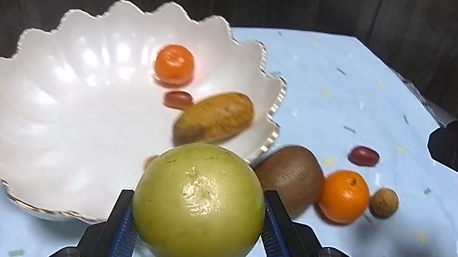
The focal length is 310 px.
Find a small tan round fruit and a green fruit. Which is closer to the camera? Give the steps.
Small tan round fruit: pixel (384, 202), depth ≈ 23.0 cm
Green fruit: pixel (197, 204), depth ≈ 8.9 cm
Comparison: 8.9 < 23.0
Answer: green fruit
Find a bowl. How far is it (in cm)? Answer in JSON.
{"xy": [69, 118], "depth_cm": 30.5}
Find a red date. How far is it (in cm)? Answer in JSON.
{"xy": [362, 156], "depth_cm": 27.9}
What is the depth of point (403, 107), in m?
0.348
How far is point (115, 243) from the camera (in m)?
0.082
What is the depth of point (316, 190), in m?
0.226
